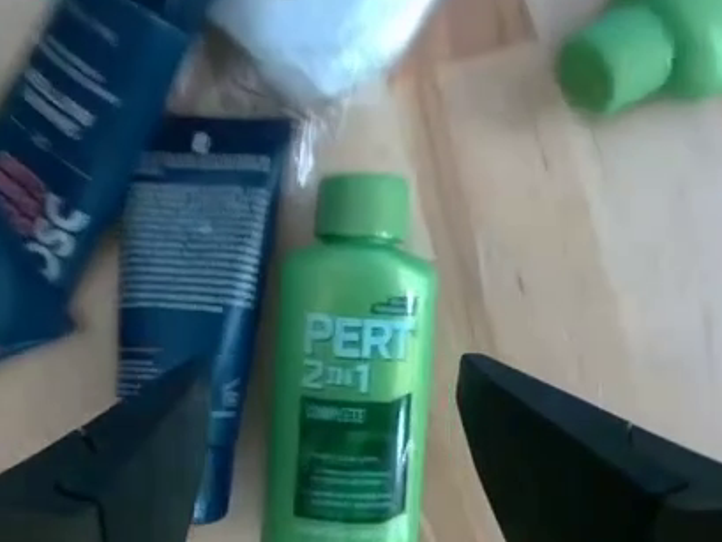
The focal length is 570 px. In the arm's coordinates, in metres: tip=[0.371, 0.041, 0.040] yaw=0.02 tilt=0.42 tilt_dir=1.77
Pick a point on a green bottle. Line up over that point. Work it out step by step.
Green bottle: pixel (353, 375)
Where the gripper would land: (343, 364)
Offset right in the image ≈ 0.003 m
Offset up in the image ≈ -0.002 m
Image right, in the arm's axes = (cos(yaw), sin(yaw)) = (cos(0.02), sin(0.02)) = (1.000, 0.020)
Image up, in the arm's axes = (-sin(yaw), cos(yaw)) = (-0.020, 1.000)
Move = offset right × image right + offset up × image up = 0.003 × (1.000, 0.020) + (-0.002) × (-0.020, 1.000) = (0.003, -0.002) m
New position = tip + move = (0.371, 0.041) + (0.003, -0.002) = (0.374, 0.039) m
Distance to move = √(0.003² + (-0.002)²) = 0.004 m
Lined up before moving (within 0.02 m)? 0.004 < 0.02, so yes
